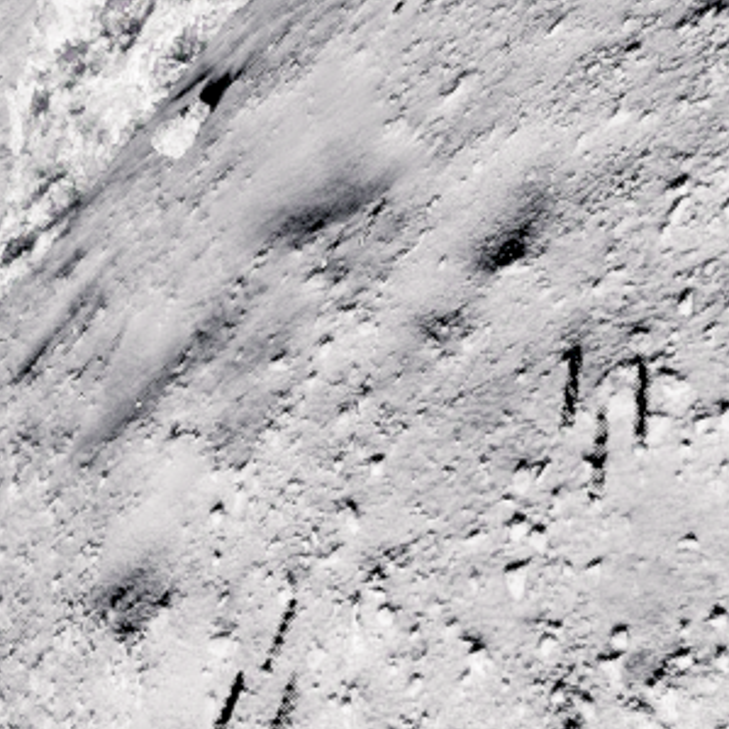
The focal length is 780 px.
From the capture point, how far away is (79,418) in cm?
510

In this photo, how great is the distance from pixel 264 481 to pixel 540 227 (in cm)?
155

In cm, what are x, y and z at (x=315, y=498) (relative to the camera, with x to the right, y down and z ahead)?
(-18, 47, 314)

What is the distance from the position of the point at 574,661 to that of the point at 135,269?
4359 millimetres

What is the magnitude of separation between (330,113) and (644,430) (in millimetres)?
2895

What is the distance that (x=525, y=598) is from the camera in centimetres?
232

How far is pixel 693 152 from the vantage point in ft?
7.93

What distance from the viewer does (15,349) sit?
701cm

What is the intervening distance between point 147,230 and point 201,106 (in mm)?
1088

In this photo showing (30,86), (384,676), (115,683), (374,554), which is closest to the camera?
(384,676)

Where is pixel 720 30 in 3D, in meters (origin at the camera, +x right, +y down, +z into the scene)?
(1.25, -1.17, 2.51)

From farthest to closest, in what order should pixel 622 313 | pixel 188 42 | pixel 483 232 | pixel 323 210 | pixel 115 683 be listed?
pixel 188 42, pixel 323 210, pixel 115 683, pixel 483 232, pixel 622 313

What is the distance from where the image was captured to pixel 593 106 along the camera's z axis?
9.29 ft

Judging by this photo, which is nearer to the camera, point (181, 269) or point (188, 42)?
point (181, 269)

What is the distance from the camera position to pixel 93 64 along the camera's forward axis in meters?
9.00

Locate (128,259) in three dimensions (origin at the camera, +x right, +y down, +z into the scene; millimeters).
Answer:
(-1764, -825, 5880)

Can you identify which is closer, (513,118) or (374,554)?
(374,554)

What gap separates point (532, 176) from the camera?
293 cm

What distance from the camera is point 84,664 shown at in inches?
152

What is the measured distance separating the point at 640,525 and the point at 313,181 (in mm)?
2691

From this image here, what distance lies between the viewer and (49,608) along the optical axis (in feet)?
14.1

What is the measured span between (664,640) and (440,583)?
737mm
